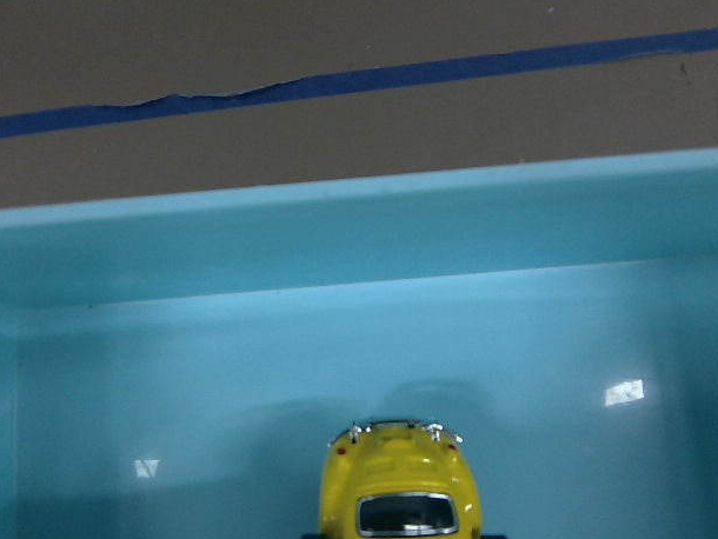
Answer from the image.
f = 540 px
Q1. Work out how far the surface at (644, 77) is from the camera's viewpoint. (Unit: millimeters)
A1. About 233 mm.

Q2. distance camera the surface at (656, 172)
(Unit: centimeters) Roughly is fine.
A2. About 12 cm.

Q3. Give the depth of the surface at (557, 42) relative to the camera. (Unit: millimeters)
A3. Somewhere near 237 mm.

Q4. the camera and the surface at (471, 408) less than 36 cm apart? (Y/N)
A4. Y

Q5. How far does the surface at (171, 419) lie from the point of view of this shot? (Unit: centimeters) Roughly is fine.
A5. 22 cm from the camera.

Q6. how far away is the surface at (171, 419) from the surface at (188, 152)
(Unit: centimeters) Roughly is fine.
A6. About 11 cm, straight-line.

